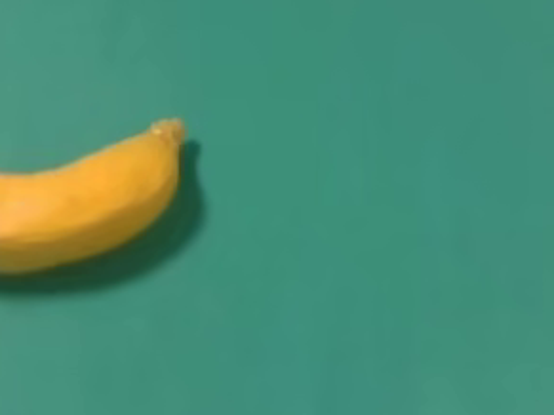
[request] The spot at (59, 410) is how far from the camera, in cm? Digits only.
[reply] 38.8
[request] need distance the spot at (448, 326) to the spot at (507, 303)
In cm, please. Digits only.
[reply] 2.3
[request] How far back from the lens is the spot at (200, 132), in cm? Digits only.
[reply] 44.6
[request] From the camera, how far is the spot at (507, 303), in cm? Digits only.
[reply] 41.9
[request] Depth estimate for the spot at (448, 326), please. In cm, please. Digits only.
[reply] 41.3
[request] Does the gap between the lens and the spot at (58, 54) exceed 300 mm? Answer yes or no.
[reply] Yes
